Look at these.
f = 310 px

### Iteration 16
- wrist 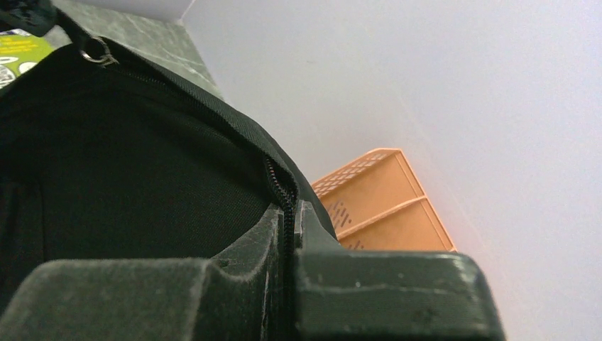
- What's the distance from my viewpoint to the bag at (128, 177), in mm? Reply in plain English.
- About 214 mm from the camera.
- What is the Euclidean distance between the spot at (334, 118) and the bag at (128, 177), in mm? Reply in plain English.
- They're about 395 mm apart.
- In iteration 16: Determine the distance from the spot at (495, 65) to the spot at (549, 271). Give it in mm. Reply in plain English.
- They're about 288 mm apart.
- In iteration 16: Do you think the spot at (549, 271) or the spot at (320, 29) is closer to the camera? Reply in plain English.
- Closer: the spot at (549, 271)

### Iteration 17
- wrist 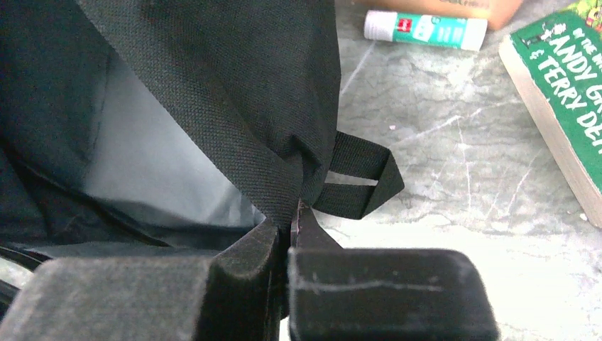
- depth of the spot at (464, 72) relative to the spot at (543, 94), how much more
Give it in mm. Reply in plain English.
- The gap is 38 mm.
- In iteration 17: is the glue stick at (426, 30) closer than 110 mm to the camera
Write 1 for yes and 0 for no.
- 0

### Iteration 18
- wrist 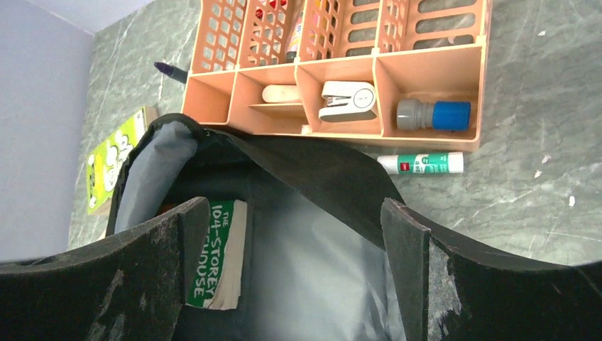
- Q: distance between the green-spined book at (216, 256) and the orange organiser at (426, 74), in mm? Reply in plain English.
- It comes to 305 mm.

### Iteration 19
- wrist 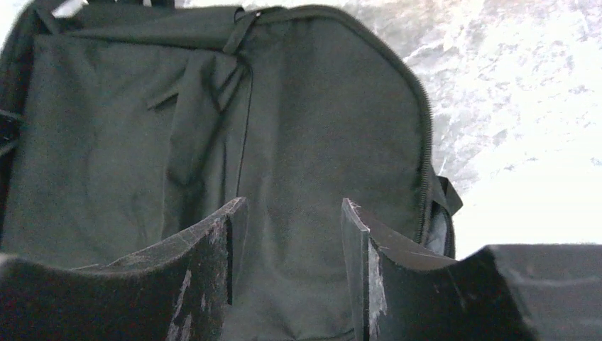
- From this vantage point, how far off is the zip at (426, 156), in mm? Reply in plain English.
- Around 283 mm.
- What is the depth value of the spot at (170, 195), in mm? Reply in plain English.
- It's about 271 mm away.
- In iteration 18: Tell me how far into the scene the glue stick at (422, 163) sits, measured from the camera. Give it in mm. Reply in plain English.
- It's roughly 298 mm from the lens.

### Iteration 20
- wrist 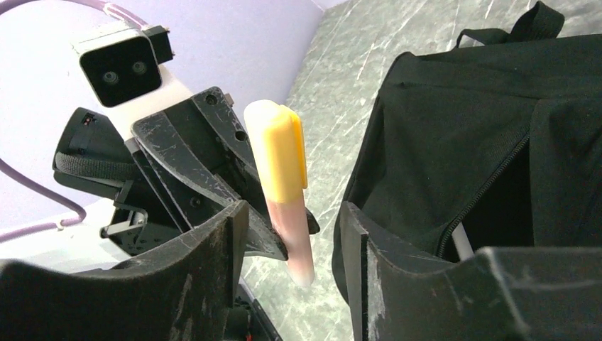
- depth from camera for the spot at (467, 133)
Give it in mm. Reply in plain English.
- 230 mm or so.
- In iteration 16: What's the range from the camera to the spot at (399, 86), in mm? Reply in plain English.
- 485 mm from the camera.
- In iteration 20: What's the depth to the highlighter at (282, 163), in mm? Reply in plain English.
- I'd say 121 mm.

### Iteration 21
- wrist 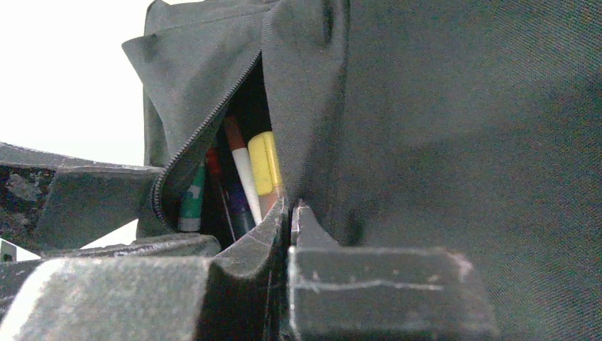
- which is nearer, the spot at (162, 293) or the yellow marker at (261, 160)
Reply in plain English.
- Should be the spot at (162, 293).
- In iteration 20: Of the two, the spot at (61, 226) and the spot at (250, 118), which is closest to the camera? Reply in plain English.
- That would be the spot at (250, 118).
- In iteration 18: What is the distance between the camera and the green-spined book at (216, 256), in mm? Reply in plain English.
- Roughly 371 mm.
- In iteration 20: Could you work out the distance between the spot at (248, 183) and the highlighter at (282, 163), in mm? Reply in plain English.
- About 82 mm apart.
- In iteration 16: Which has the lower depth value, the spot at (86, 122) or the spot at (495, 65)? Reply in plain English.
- It looks like the spot at (86, 122) is nearer.
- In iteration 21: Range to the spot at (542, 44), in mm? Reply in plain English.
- Roughly 147 mm from the viewpoint.
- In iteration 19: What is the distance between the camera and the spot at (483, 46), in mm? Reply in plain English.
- Looks like 340 mm.
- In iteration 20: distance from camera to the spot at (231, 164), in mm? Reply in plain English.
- 210 mm.
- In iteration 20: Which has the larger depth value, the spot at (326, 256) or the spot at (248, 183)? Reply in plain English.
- Looks like the spot at (326, 256).
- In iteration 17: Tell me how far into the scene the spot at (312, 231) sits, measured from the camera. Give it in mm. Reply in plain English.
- Maybe 100 mm.
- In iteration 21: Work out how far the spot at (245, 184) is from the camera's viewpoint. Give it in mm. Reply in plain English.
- 213 mm.
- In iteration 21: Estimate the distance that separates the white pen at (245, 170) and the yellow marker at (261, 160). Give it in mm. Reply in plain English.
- That's roughly 19 mm.
